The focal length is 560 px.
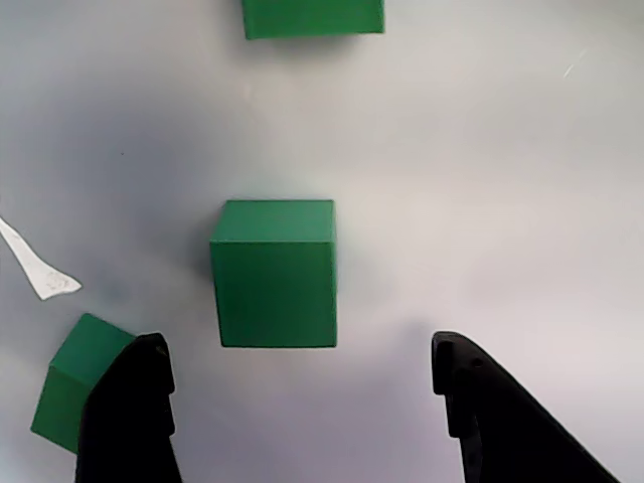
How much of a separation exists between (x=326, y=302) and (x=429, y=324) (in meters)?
0.032

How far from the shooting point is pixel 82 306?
11.4 centimetres

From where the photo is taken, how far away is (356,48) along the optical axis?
0.092 meters

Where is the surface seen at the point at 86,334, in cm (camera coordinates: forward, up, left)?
(10.6, -2.1, 6.1)

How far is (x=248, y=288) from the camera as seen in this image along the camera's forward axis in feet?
0.301

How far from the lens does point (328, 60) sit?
0.304 feet

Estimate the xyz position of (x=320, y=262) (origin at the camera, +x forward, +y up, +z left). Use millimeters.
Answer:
(90, -4, 7)

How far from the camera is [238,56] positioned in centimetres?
9.2

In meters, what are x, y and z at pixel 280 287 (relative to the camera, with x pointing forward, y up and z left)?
(0.092, -0.008, 0.014)

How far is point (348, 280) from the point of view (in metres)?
0.111

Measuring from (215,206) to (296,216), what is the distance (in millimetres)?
18

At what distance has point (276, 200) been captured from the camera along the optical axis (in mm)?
104

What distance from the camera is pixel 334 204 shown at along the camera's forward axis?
0.104 meters

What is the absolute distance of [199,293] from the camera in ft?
0.369
